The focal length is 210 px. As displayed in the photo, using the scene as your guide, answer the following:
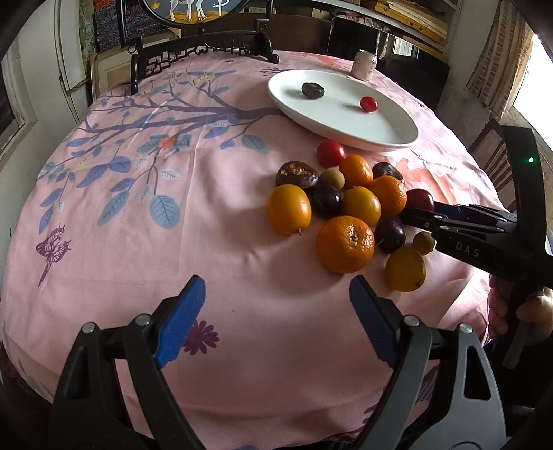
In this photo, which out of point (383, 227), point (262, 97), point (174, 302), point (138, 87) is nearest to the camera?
point (174, 302)

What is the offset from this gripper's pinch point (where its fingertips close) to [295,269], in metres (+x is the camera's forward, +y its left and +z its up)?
(0.028, -0.015, -0.003)

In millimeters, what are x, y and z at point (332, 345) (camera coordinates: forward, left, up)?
(125, -38, -86)

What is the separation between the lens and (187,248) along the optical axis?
0.517 ft

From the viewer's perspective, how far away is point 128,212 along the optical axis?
16.8 centimetres

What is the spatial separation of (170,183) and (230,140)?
0.090 meters

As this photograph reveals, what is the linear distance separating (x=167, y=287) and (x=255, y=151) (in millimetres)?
167

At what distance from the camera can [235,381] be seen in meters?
0.105

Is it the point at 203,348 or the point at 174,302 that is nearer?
the point at 174,302

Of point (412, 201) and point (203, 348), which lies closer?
point (203, 348)

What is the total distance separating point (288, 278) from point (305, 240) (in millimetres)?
36

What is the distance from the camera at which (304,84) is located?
0.304 m

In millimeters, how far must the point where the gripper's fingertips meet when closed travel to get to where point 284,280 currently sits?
25

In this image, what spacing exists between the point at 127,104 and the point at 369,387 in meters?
0.545

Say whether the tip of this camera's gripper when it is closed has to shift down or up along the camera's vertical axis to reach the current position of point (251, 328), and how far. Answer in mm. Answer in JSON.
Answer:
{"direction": "down", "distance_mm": 38}

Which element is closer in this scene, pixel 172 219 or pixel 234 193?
pixel 172 219

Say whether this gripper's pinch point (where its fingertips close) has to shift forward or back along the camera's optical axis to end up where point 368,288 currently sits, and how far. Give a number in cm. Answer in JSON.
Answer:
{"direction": "back", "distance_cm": 3.7}

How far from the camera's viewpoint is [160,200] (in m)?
0.179

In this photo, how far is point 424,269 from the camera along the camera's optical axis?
13.5cm

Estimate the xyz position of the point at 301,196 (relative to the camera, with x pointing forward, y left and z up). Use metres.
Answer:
(0.163, -0.019, 0.018)

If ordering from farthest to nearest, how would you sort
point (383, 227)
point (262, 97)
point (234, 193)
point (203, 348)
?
1. point (262, 97)
2. point (234, 193)
3. point (383, 227)
4. point (203, 348)

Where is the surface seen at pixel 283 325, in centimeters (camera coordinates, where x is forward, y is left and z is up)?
(13.2, -0.5, -7.2)

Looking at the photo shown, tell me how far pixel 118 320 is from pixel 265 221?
14.9cm

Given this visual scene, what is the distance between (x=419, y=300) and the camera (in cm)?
14.8

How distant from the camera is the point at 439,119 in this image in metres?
1.158

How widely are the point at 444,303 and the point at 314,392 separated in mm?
143

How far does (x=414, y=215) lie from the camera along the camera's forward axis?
0.567ft
